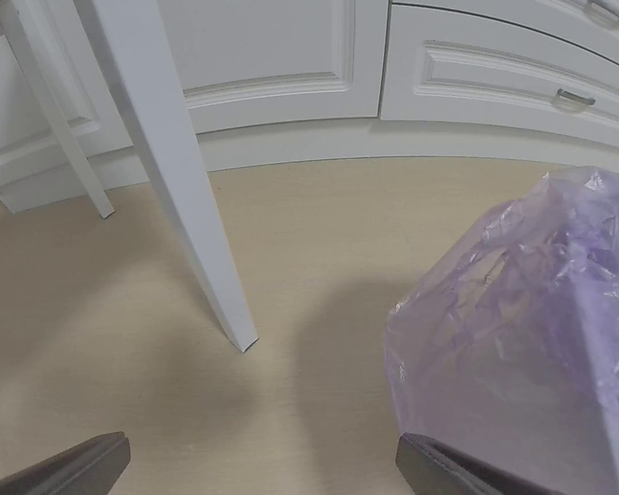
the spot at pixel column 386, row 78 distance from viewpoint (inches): 17.1
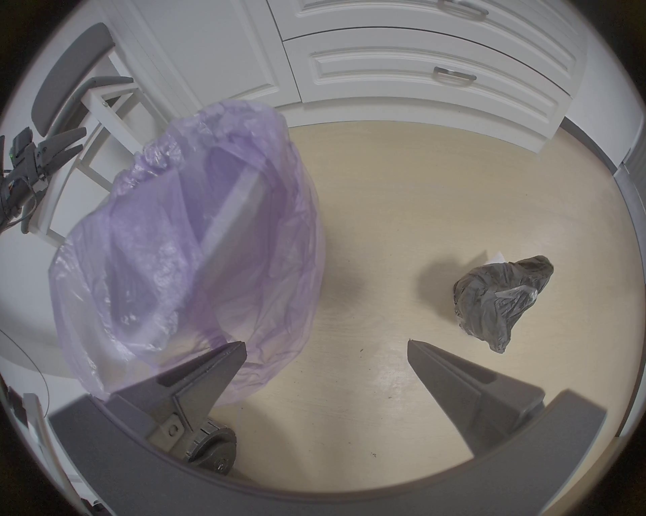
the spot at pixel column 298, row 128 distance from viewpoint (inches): 18.7
